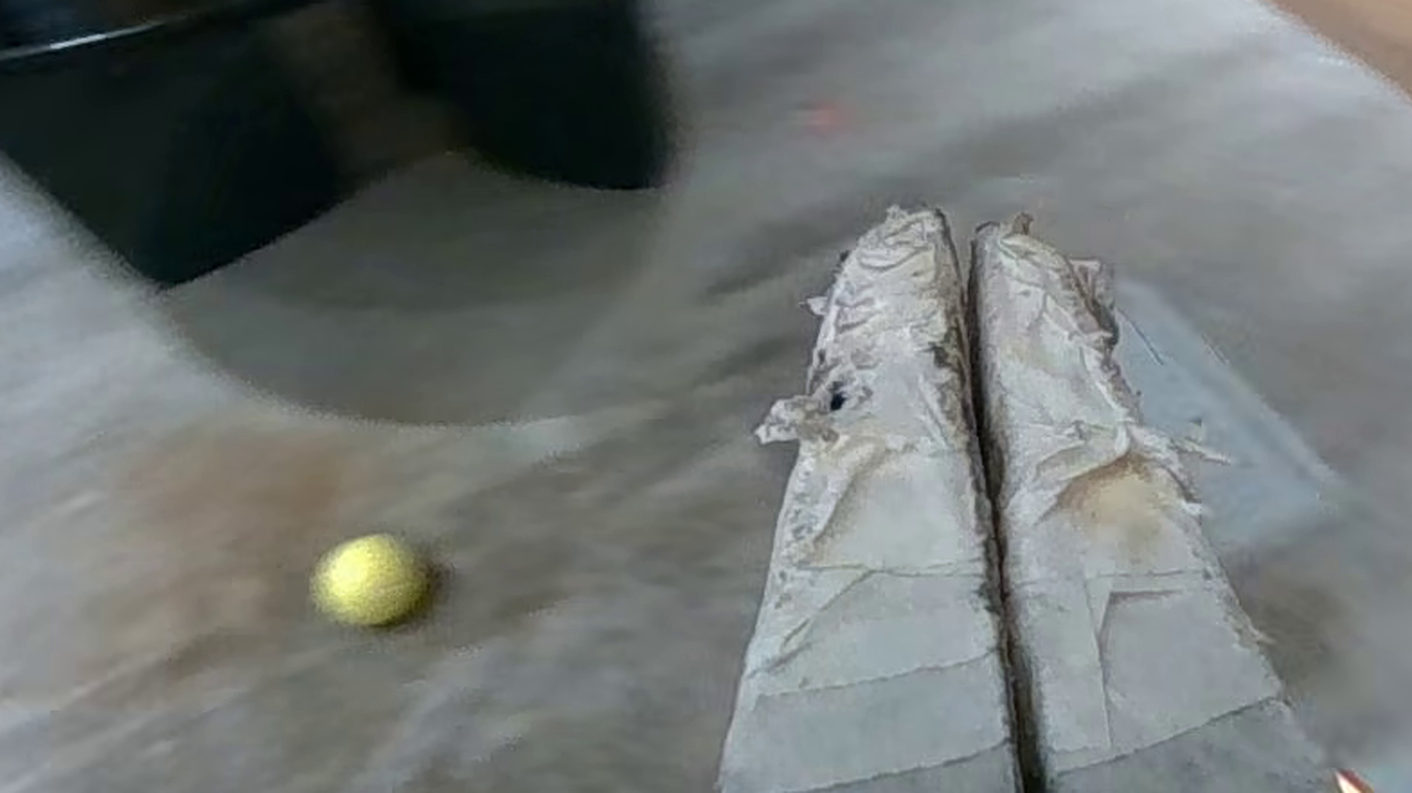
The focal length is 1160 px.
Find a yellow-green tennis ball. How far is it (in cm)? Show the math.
Position in the image: (373, 579)
Edges: (313, 580), (428, 580)
Apparent size = 428 - 313 = 115 px
Physical size ≈ 8.2 cm
Distance from the camera = focal length · physical size / apparent size = 1160 · 8.2 / 115 = 82.7 cm
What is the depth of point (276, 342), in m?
1.13
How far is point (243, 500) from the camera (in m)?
0.99
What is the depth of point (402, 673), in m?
0.85
